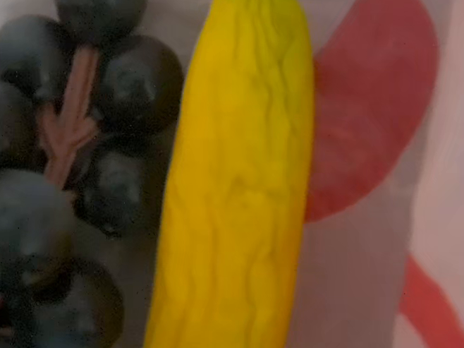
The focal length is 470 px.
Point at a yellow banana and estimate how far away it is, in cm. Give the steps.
Pixel: (244, 142)
Edge pixels: (158, 248), (295, 279)
Size in pixels = √((295 - 158)² + (279 - 248)²) = 140 px
Real size ≈ 2.3 cm
Depth = focal length · real size / size in pixels = 470 · 2.3 / 140 = 7.7 cm
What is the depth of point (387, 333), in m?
0.10
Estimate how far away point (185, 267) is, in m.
0.08
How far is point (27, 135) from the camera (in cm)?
8.8
